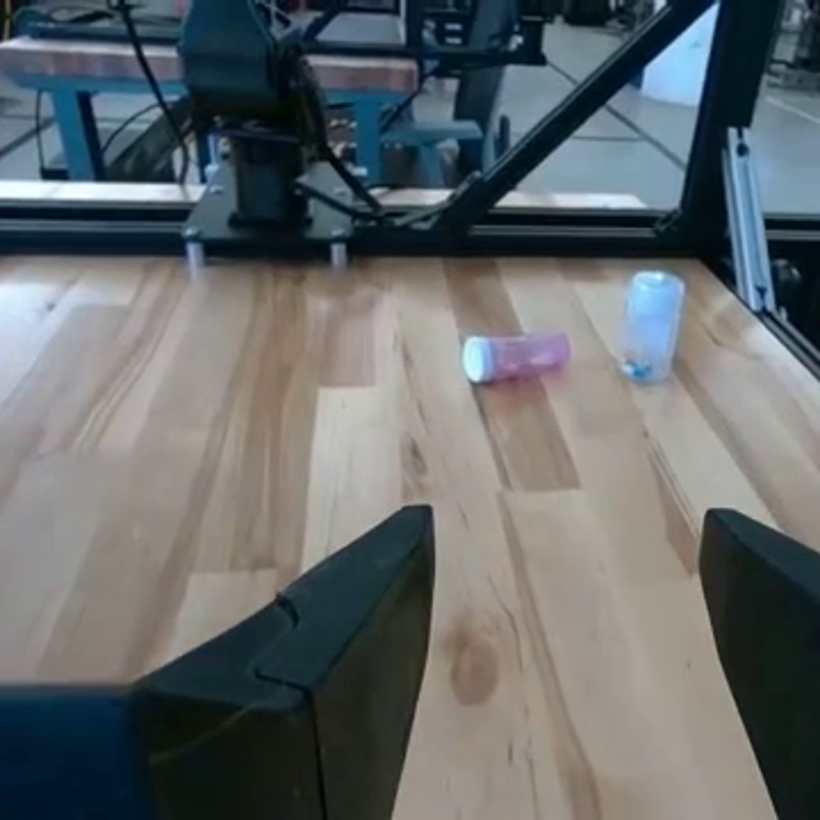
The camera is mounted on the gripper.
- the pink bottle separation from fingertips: 33.3 cm
